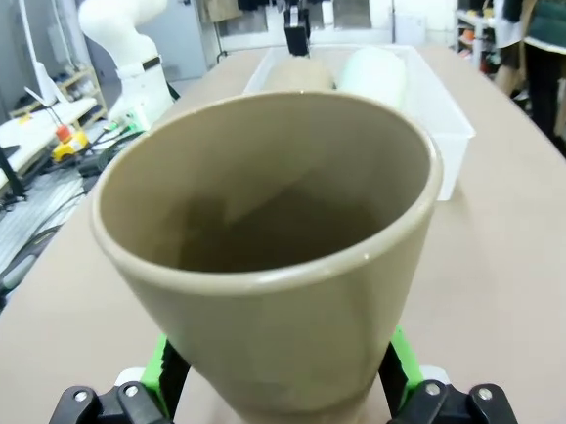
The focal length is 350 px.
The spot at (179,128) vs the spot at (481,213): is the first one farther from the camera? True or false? False.
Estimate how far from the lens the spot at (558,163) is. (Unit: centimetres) 33.3 cm or so.
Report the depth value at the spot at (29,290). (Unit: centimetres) Estimated at 27.5 cm.
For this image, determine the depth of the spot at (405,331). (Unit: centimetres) The depth is 21.0 cm.
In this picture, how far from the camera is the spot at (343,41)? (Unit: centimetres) Somewhere near 354.1 cm.
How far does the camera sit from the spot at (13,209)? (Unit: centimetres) Roughly 68.8 cm from the viewpoint.
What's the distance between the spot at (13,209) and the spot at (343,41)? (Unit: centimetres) Close to 365.0 cm.
